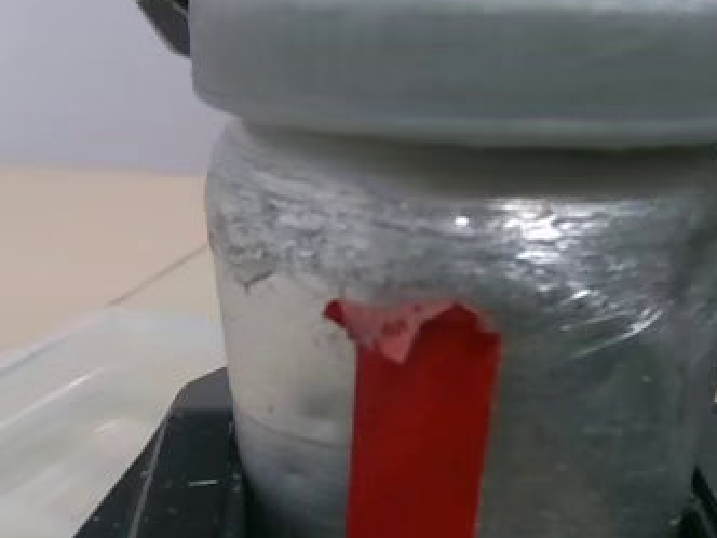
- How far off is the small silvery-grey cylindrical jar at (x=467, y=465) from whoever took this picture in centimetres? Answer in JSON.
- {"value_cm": 5.8}
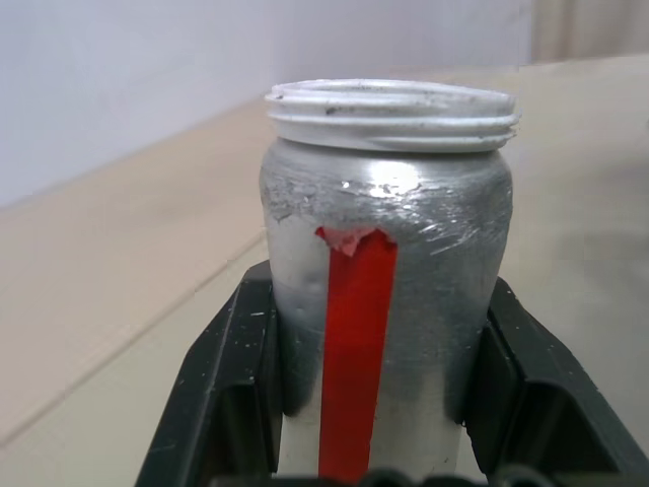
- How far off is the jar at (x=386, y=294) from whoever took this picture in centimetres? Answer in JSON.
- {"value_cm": 5.9}
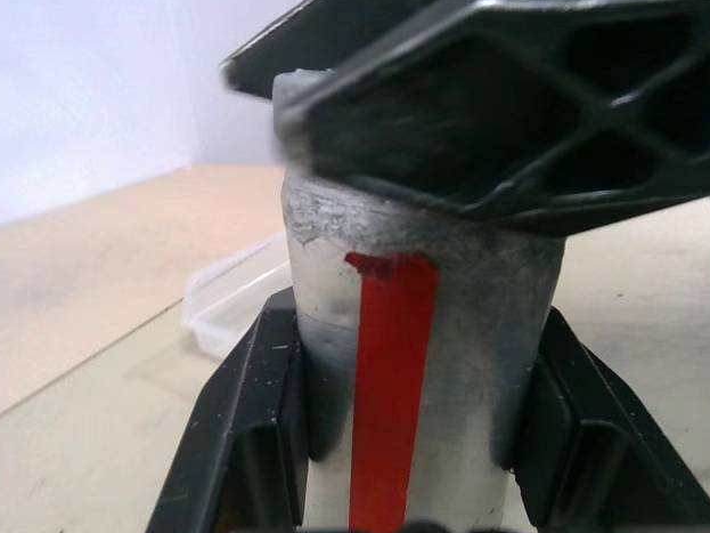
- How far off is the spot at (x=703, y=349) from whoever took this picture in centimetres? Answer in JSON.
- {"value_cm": 21.1}
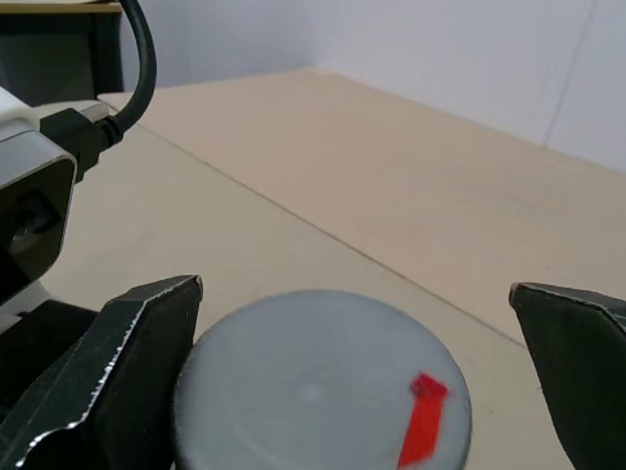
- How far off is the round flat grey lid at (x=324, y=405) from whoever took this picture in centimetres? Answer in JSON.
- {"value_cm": 7.2}
